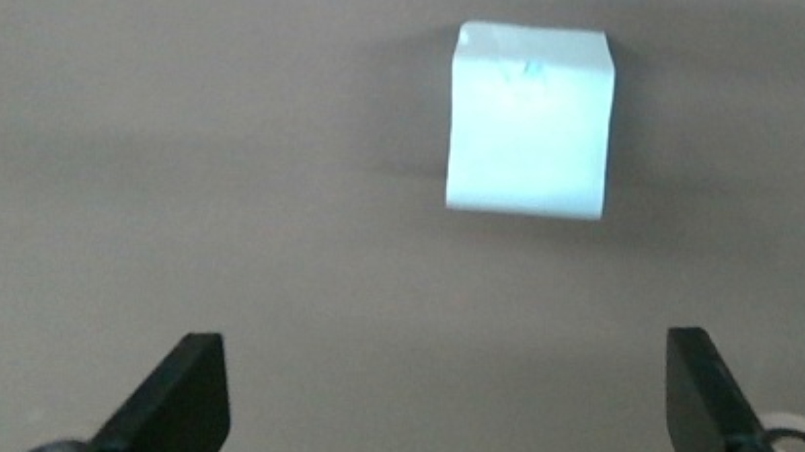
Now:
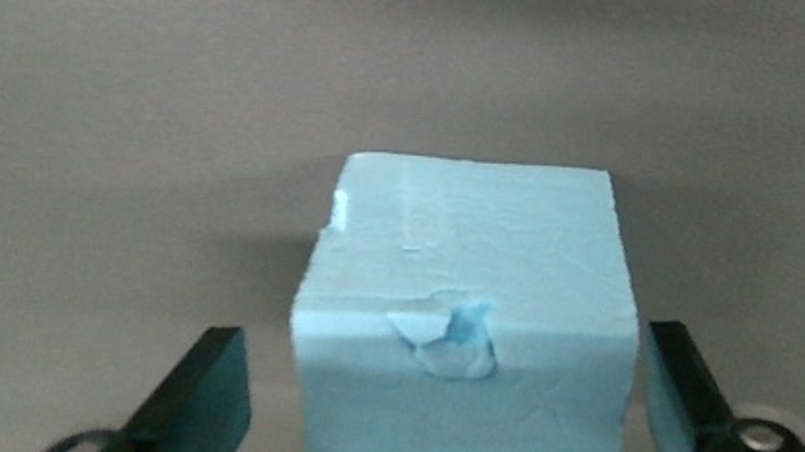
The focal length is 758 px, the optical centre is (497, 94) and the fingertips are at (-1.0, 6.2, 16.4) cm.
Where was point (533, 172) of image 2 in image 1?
[563, 30]
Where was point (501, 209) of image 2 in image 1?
[548, 39]
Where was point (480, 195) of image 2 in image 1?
[536, 37]
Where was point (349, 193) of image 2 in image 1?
[467, 35]
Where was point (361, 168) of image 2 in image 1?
[471, 28]
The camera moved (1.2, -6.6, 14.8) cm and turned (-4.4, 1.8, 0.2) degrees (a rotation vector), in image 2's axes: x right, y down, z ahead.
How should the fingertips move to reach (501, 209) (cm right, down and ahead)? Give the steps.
In image 1: (548, 39)
Lens distortion: small
Without the rotation = (548, 39) rotated by (4.4, -1.8, -0.2) degrees = (524, -20)
Shift in y = -20 − 209 = -229 px
Pixels from centre = -20 − 94 = -114 px
Depth = (focal length × move down − pixels from centre × move ahead) ÷ shift = (758 × (-6.6) − (-114) × 14.8) ÷ (-229) = (-5002.8 − (-1687.2)) ÷ (-229) = -3315.6 ÷ (-229) = 14.5 cm
Right of the camera = (x − centre x) × depth ÷ focal length = (501 − 497) × 14.5 ÷ 758 = 0.1 cm
Down from the camera = (y − centre y) × depth ÷ focal length = (209 − 94) × 14.5 ÷ 758 = 2.2 cm
Offset = (right, down, depth) − fingertips = (0.1, 2.2, 14.5) − (-1.0, 6.2, 16.4) = (1.1, -4.0, -1.9) cm
Would closing now pinch that exact spot? no
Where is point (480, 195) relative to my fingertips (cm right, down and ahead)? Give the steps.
In image 1: (536, 37)
Lens distortion: small
Without the rotation = (536, 37) rotated by (4.4, -1.8, -0.2) degrees = (512, -22)
Shift in y = -22 − 195 = -217 px
Pixels from centre = -22 − 94 = -116 px
Depth = (focal length × move down − pixels from centre × move ahead) ÷ shift = (758 × (-6.6) − (-116) × 14.8) ÷ (-217) = (-5002.8 − (-1716.8)) ÷ (-217) = -3286 ÷ (-217) = 15.1 cm
Right of the camera = (x − centre x) × depth ÷ focal length = (480 − 497) × 15.1 ÷ 758 = -0.3 cm
Down from the camera = (y − centre y) × depth ÷ focal length = (195 − 94) × 15.1 ÷ 758 = 2.0 cm
Offset = (right, down, depth) − fingertips = (-0.3, 2.0, 15.1) − (-1.0, 6.2, 16.4) = (0.7, -4.2, -1.3) cm
Would closing now pinch that exact spot? no
